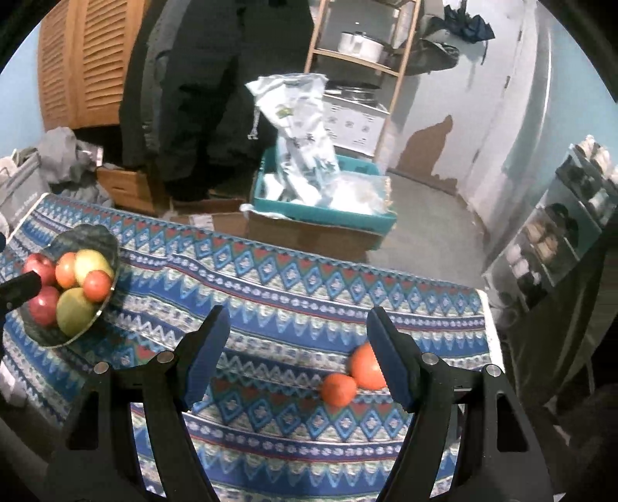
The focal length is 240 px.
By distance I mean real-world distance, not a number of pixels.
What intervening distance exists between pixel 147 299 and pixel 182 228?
152 mm

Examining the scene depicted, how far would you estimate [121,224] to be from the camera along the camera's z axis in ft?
1.192

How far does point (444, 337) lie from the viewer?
0.335 metres

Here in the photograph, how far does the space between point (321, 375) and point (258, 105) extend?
1.721ft

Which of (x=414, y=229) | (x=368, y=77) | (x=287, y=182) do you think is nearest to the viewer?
(x=287, y=182)

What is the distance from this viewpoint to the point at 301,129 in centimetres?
56.5

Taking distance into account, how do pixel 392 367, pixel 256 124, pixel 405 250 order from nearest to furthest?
pixel 392 367, pixel 256 124, pixel 405 250

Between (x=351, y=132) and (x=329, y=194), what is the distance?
0.899ft

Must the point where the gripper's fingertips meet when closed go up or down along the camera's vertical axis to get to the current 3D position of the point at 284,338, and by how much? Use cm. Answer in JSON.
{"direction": "down", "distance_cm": 8.4}

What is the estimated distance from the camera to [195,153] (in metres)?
0.577

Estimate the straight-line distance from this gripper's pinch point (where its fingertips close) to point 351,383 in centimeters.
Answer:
17.8

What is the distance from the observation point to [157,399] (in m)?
0.052

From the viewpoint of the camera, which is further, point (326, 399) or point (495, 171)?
point (495, 171)

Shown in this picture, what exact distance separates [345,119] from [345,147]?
0.327 feet

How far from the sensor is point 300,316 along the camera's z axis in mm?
334

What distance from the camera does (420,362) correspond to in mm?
70

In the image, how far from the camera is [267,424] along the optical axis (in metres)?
0.225

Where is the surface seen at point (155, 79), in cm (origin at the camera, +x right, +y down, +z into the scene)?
(-36.2, -43.1, 40.6)

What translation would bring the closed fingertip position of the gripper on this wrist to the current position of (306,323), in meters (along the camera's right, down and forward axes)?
(0.010, 0.068, 0.200)

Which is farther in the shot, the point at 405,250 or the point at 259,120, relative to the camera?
the point at 405,250

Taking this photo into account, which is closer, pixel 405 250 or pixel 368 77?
pixel 368 77

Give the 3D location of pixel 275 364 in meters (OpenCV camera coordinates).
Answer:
(-0.030, 0.149, 0.282)

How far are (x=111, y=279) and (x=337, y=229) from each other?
1.571ft

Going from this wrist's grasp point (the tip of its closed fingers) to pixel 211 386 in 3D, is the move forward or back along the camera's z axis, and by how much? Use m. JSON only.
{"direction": "forward", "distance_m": 0.111}

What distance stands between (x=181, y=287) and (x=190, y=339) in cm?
24.8

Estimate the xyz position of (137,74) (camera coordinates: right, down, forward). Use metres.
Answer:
(-0.439, -0.477, 0.401)

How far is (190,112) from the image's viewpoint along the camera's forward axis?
0.468 meters
